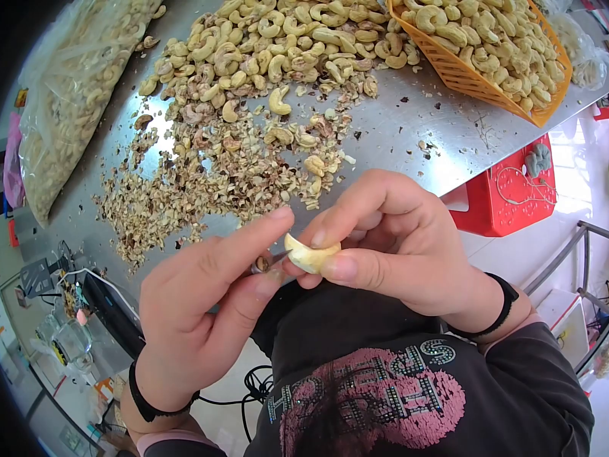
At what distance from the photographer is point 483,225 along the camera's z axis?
0.423 meters

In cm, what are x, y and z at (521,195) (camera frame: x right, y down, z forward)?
(49.3, -8.9, 36.3)

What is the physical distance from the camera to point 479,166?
0.599 feet

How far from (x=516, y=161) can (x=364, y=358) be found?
1.693 feet

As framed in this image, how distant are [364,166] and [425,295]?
0.129 meters

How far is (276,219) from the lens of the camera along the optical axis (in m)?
0.100

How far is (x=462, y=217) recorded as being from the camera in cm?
49.0

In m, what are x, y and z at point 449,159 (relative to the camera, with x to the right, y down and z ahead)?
(0.135, -0.068, 0.185)

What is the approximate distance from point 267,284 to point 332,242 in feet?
0.119

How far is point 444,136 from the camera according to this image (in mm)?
181

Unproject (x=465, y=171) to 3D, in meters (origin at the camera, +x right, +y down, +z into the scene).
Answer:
(0.155, -0.059, 0.186)

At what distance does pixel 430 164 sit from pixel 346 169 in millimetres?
80

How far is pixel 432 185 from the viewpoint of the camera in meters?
0.193

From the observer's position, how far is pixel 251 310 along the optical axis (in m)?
0.106

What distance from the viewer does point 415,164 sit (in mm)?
191

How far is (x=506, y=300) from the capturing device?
15.5cm
